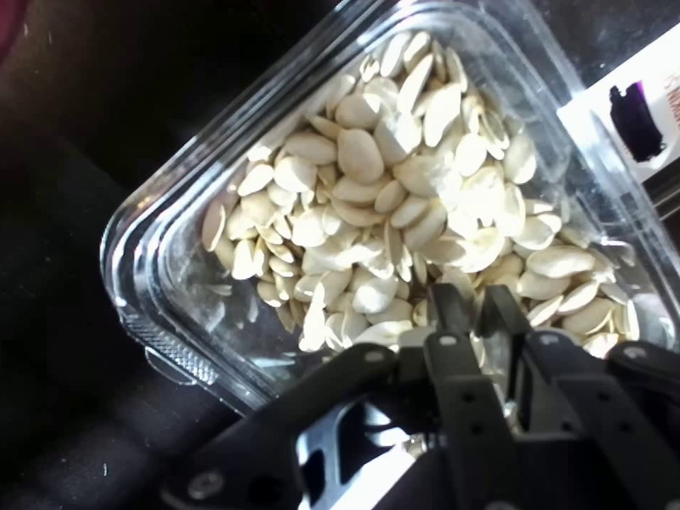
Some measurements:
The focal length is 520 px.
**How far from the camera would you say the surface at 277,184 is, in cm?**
16.9 centimetres

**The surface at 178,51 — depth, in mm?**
187 millimetres

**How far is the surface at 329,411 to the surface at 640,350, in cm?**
7.3 centimetres

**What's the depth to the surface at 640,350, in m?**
0.114 metres

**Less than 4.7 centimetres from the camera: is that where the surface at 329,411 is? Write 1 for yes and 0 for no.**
0

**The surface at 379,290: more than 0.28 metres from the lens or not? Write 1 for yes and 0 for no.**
0

